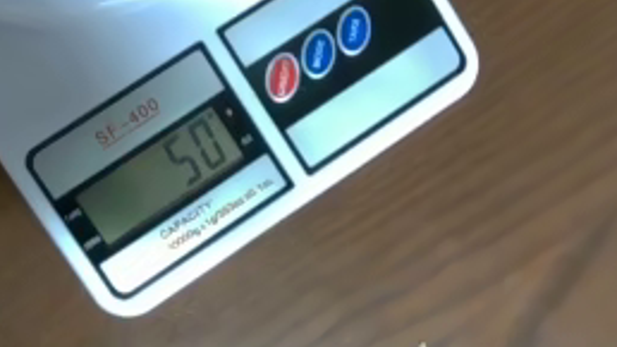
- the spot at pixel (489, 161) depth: 11.2 inches
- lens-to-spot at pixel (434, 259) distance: 10.9 inches
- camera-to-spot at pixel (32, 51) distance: 9.2 inches
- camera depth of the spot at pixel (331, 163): 10.2 inches
